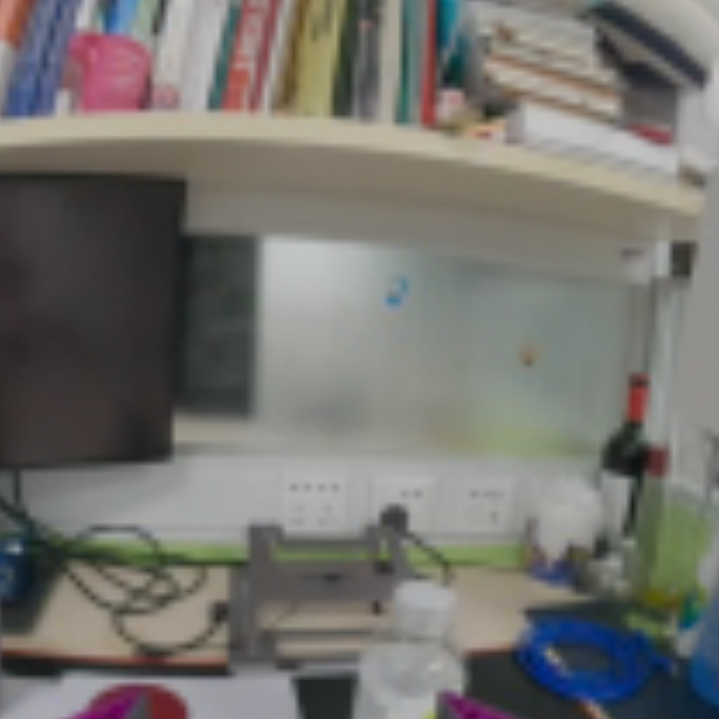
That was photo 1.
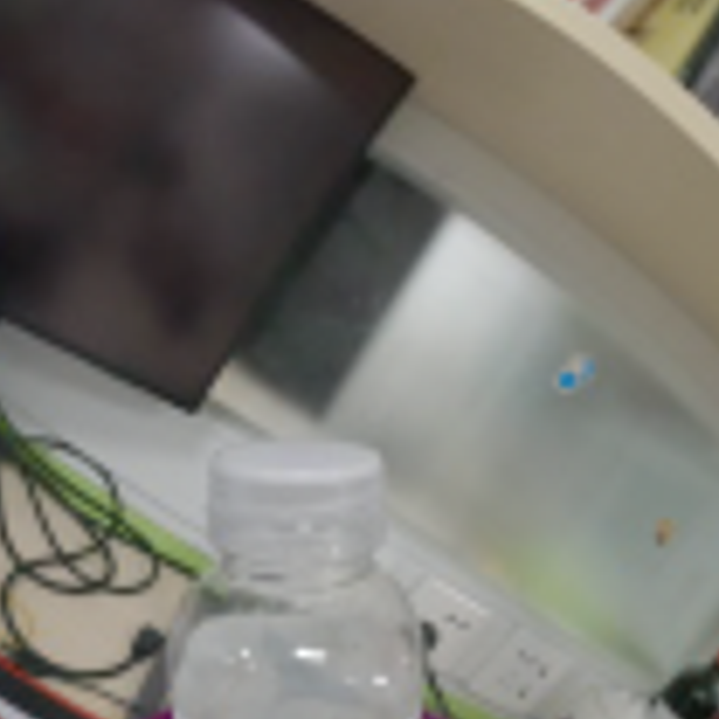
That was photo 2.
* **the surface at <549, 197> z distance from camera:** 0.509 meters
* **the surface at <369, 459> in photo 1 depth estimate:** 0.772 meters
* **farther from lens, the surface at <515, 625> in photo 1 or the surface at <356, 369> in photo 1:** The surface at <356, 369> in photo 1
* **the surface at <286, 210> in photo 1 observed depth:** 0.716 meters
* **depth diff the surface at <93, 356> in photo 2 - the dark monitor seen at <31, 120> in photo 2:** 0.069 meters
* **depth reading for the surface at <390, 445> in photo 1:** 0.785 meters
